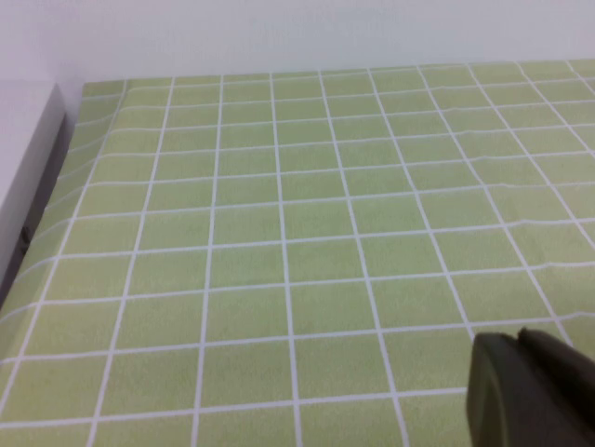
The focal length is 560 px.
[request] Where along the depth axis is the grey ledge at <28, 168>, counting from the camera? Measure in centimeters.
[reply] I'd estimate 44.9 cm.
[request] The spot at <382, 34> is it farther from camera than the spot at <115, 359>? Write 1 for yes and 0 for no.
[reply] 1
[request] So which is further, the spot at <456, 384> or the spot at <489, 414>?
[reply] Looks like the spot at <456, 384>.
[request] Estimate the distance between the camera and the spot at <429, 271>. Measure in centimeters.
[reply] The camera is 32.7 cm from the spot at <429, 271>.
